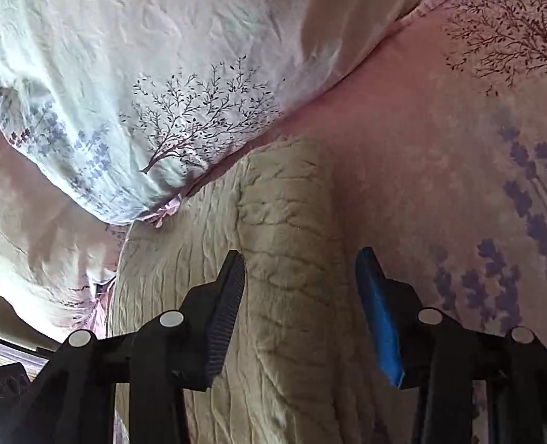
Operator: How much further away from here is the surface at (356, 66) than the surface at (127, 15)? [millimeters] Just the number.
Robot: 48
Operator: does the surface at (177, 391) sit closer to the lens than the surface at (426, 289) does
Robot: Yes
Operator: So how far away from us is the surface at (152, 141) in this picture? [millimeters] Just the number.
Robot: 237
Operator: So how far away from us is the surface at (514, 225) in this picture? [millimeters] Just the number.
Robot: 105
